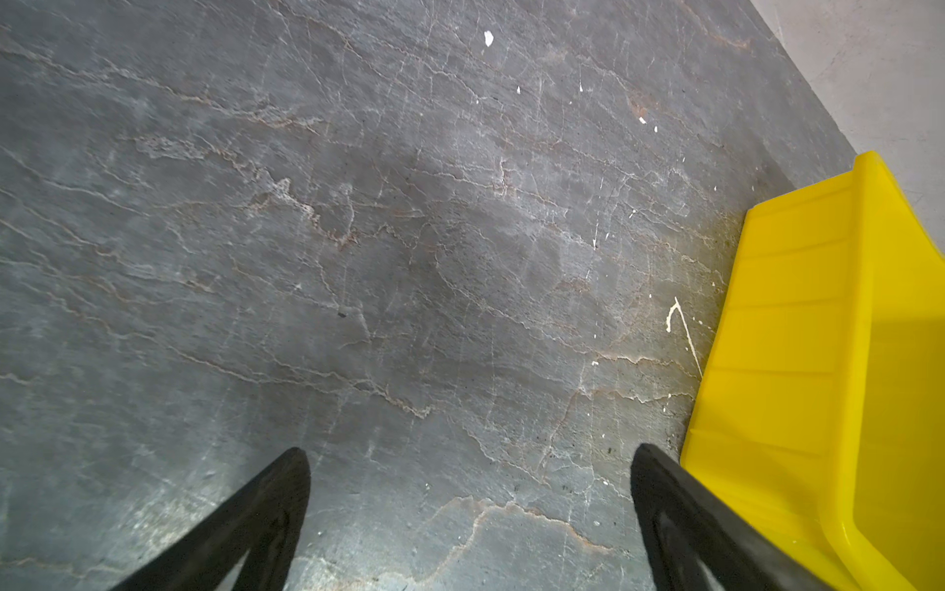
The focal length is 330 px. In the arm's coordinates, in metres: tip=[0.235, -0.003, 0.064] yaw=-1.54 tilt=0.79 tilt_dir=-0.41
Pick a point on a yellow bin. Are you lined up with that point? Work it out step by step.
Yellow bin: pixel (815, 436)
Spot straight below the gripper: (415, 440)
Gap right in the picture ≈ 0.172 m
Gap up in the picture ≈ -0.001 m
Picture right, in the arm's axes = (cos(yaw), sin(yaw)) = (cos(-1.54), sin(-1.54)) = (0.031, -1.000)
Picture up, in the arm's axes = (-sin(yaw), cos(yaw)) = (1.000, 0.031)
Move = gap right · picture right + gap up · picture up = 0.172 · (0.031, -1.000) + (-0.001) · (1.000, 0.031) = (0.004, -0.172) m
Goal = tip + move = (0.235, -0.003) + (0.004, -0.172) = (0.239, -0.175) m
Length of the move = √(0.004² + (-0.172)²) = 0.172 m
Lined up (within 0.02 m)? 0.172 ≥ 0.02, so no
